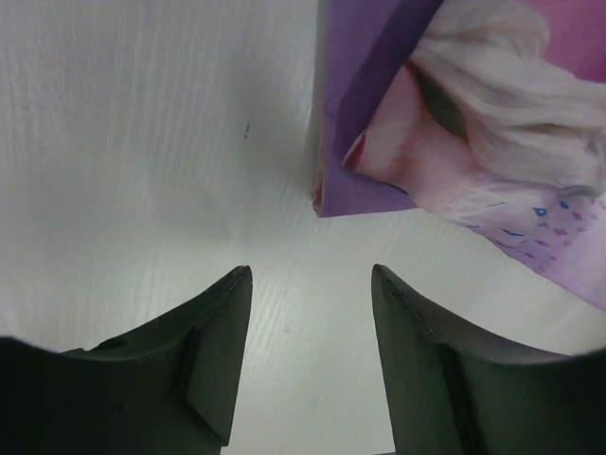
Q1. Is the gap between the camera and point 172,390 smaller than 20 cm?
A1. Yes.

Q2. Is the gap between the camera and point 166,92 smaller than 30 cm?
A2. Yes.

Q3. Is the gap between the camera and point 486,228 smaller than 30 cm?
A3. Yes.

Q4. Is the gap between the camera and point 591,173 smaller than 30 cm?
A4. Yes.

